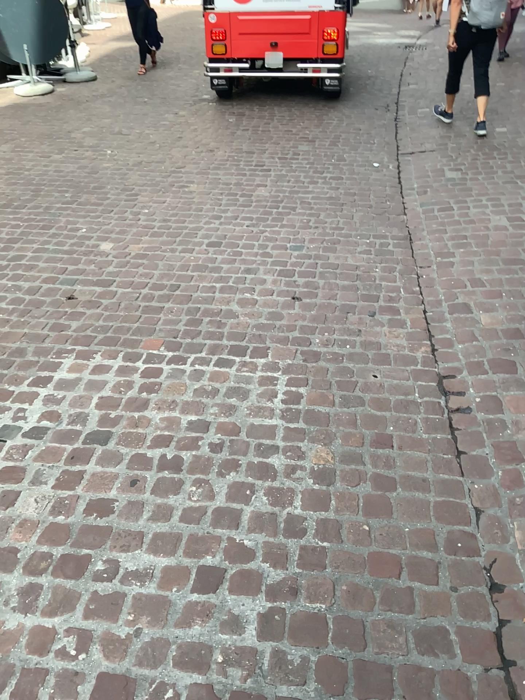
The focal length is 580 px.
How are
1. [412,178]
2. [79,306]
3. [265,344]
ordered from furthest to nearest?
[412,178] > [79,306] > [265,344]

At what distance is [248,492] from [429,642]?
69 centimetres

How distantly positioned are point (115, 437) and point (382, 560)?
1.05m

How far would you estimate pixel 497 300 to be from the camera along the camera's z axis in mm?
2836

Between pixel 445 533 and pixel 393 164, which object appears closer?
pixel 445 533

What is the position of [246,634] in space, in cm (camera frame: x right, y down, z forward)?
(-4, 75, 149)

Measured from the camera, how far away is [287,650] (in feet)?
4.77

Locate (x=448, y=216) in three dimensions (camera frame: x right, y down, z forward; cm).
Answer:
(124, -84, 385)

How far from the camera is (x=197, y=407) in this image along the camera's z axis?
2.28m

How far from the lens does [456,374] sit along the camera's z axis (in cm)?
239

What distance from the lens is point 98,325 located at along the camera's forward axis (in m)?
2.84

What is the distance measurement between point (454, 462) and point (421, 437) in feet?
0.50

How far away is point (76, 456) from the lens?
6.78ft

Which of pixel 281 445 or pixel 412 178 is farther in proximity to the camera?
pixel 412 178

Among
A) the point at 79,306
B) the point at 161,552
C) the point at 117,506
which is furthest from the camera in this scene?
the point at 79,306

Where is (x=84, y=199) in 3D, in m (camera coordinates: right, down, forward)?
(-1.31, -1.06, 4.32)

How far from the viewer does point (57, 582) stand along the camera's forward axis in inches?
64.7

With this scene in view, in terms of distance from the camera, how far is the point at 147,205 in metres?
4.18

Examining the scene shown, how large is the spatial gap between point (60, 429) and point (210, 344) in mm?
772

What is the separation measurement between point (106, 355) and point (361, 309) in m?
1.24

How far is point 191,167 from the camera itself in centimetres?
490

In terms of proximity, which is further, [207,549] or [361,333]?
[361,333]

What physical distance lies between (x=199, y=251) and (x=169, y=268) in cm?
26
